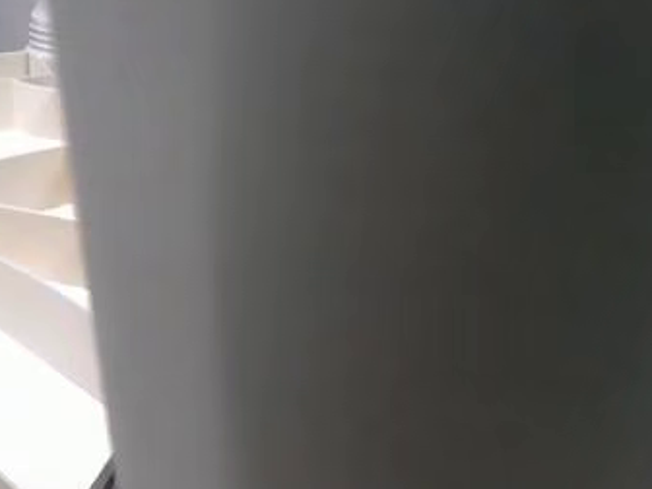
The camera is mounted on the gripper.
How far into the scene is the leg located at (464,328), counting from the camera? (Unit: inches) 1.9 in.
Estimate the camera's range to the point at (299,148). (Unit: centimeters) 4.8 cm.
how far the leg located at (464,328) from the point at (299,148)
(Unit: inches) 0.6 in.
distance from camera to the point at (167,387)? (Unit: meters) 0.058 m.
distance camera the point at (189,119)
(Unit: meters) 0.050 m.
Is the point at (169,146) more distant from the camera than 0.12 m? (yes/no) No.
